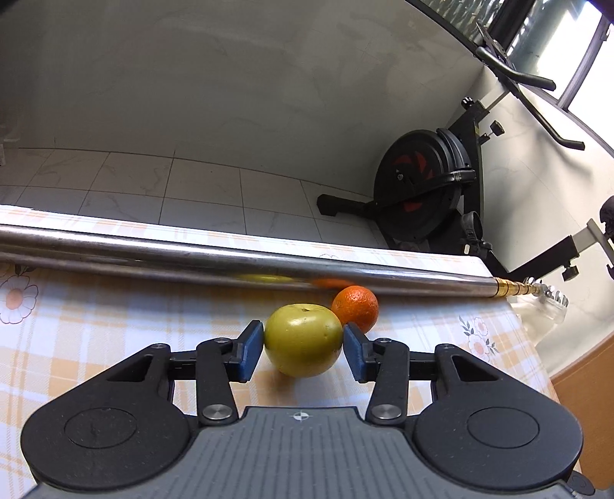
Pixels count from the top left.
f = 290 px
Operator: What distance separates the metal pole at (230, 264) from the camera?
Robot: It's roughly 189 millimetres from the lens.
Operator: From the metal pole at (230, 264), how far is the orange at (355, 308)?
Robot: That's roughly 90 millimetres.
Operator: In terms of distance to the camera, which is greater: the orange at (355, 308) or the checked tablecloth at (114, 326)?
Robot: That would be the orange.
